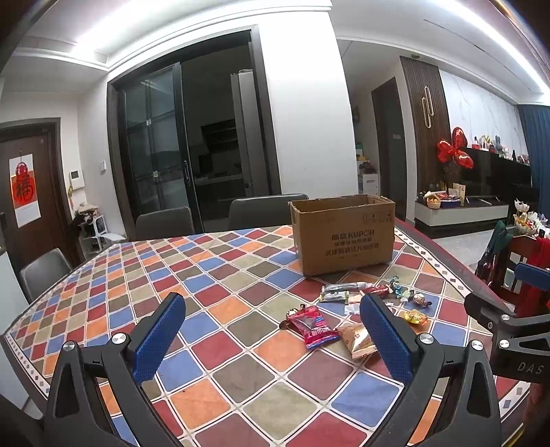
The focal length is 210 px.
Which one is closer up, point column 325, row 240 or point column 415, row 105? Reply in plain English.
The nearer one is point column 325, row 240.
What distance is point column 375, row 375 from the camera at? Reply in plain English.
Estimated at 8.4 inches.
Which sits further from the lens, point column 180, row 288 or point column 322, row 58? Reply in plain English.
Point column 322, row 58 is deeper.
